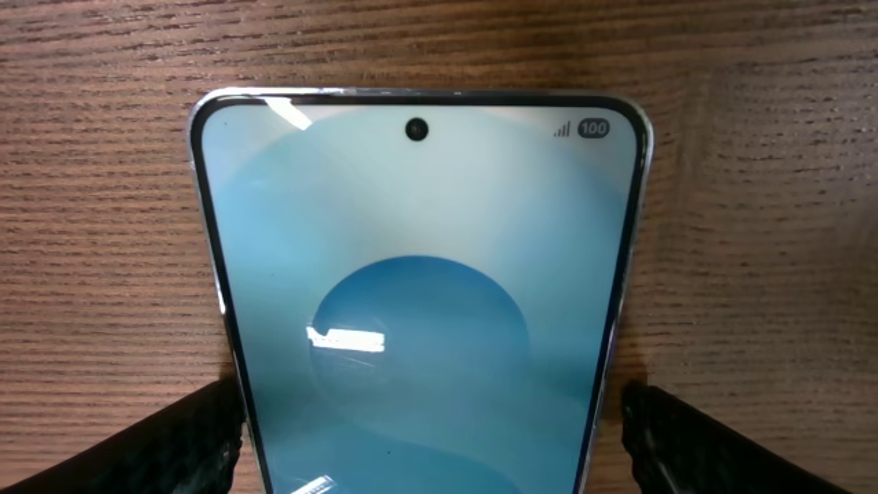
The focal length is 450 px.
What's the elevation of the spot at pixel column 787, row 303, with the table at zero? 0.0 cm
